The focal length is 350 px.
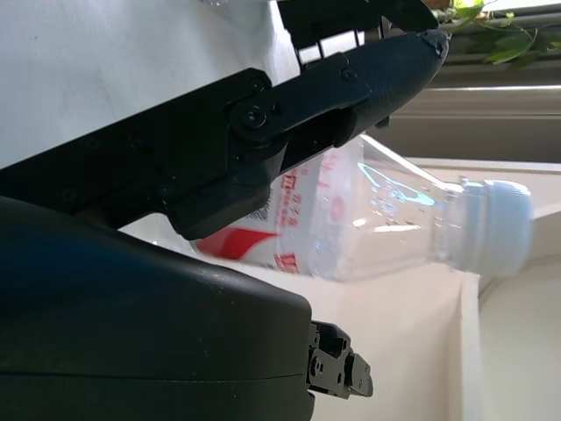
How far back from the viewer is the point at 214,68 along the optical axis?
0.223 metres

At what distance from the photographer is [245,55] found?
0.848ft

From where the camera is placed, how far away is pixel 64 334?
0.158 ft

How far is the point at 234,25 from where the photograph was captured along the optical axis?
0.241 metres
